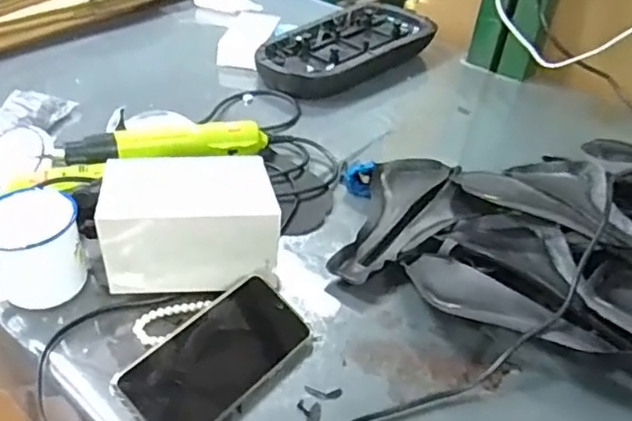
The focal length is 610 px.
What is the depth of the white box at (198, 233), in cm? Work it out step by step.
Edges: (95, 224), (280, 224)
Actual span ≈ 17.4 cm
Apparent span = 280 − 95 = 185 px
Distance from the camera = focal length × actual span ÷ apparent span = 610 × 17.4 ÷ 185 = 57.4 cm
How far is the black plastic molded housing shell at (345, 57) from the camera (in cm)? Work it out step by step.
Edges: (266, 86), (431, 19)
Actual span ≈ 26.6 cm
Apparent span = √((431 − 266)² + (86 − 19)²) = 178 px
Distance from the camera = focal length × actual span ÷ apparent span = 610 × 26.6 ÷ 178 = 91.2 cm
